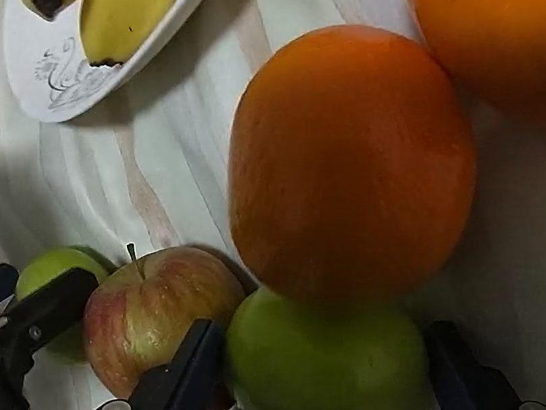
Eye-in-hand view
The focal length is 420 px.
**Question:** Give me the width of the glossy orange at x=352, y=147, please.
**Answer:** ~49 mm

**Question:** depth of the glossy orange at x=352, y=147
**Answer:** ~69 mm

